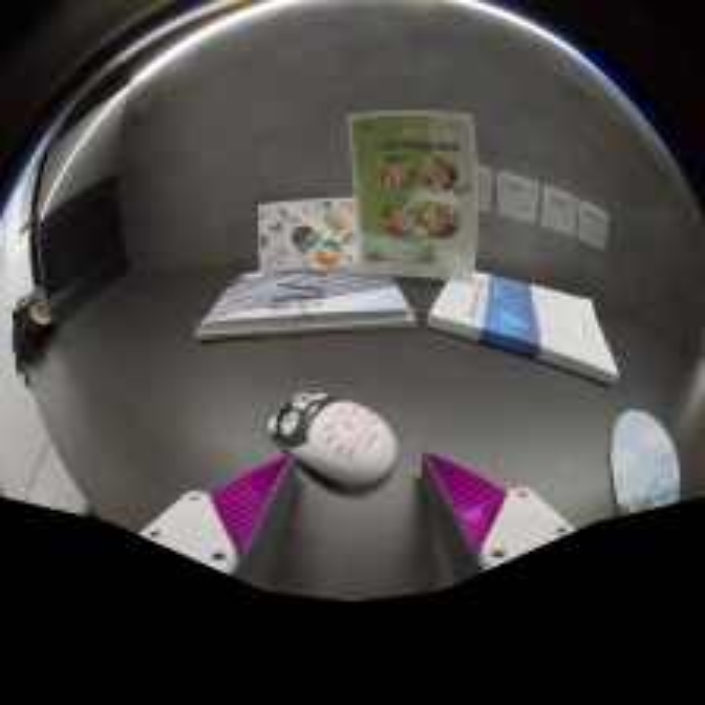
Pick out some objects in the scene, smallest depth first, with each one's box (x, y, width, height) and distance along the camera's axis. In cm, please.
1. white computer mouse: [268, 393, 129, 92]; 17.8 cm
2. white blue book: [428, 271, 192, 113]; 32.8 cm
3. green menu sign: [349, 113, 129, 167]; 38.1 cm
4. white wall socket: [541, 189, 38, 47]; 38.3 cm
5. white wall socket: [497, 173, 41, 50]; 40.0 cm
6. white wall socket: [478, 167, 16, 44]; 40.0 cm
7. white blue book: [195, 268, 220, 72]; 40.6 cm

